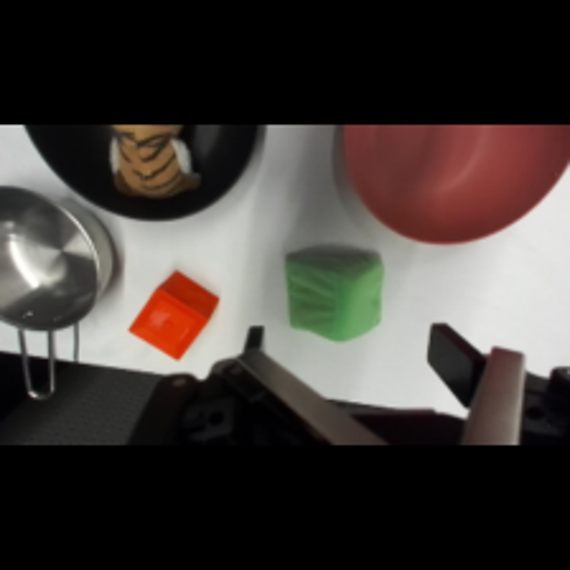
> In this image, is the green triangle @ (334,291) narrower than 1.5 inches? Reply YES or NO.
NO
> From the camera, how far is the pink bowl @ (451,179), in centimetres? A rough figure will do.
29 centimetres
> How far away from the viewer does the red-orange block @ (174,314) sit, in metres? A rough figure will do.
0.29 metres
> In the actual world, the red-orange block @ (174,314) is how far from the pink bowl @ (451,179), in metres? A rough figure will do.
0.29 metres
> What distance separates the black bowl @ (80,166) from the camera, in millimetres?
249 millimetres
